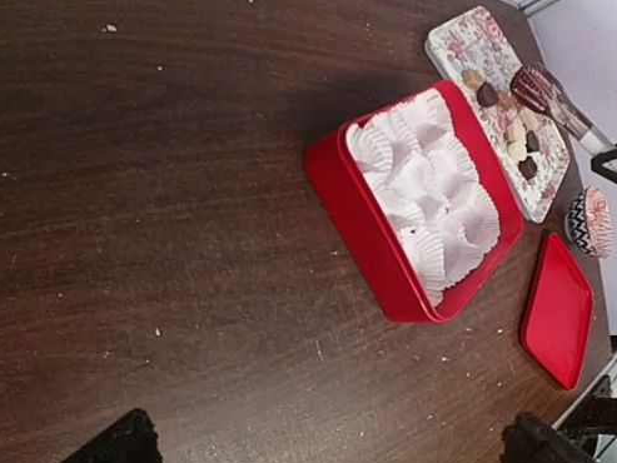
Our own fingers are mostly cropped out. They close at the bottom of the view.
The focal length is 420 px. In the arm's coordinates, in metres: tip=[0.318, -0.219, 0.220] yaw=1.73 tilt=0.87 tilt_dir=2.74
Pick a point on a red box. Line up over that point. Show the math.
Red box: pixel (364, 229)
Where the gripper would land: (168, 370)
Offset right in the picture ~ 0.141 m
Offset up in the picture ~ 0.113 m
Picture right, in the arm's axes = (cos(yaw), sin(yaw)) = (cos(1.73), sin(1.73)) = (-0.159, 0.987)
Picture up, in the arm's axes = (-sin(yaw), cos(yaw)) = (-0.987, -0.159)
Move = offset right * picture right + offset up * picture up = 0.141 * (-0.159, 0.987) + 0.113 * (-0.987, -0.159) = (-0.134, 0.121) m
Target = tip + move = (0.318, -0.219) + (-0.134, 0.121) = (0.184, -0.098) m
Distance to move = sqrt((-0.134)**2 + 0.121**2) = 0.181 m
Lined up before moving (within 0.02 m)? 0.181 >= 0.02, so no
